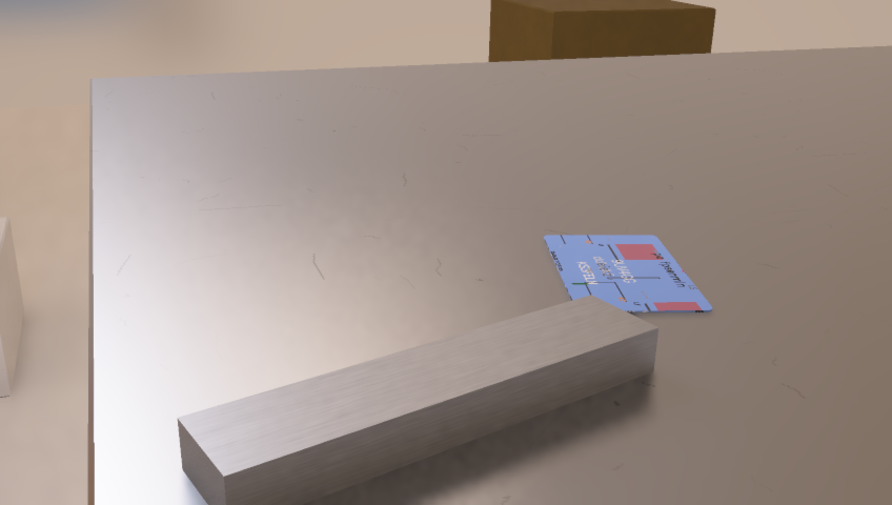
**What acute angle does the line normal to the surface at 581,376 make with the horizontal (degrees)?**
about 0°

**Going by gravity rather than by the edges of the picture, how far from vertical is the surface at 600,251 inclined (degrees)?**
about 90°

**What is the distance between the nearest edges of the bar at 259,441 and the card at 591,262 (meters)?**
about 0.020 m

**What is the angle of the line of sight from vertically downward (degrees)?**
about 69°

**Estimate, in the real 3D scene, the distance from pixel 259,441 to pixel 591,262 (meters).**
about 0.204 m

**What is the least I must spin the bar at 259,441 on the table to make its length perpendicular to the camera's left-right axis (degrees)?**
about 54°

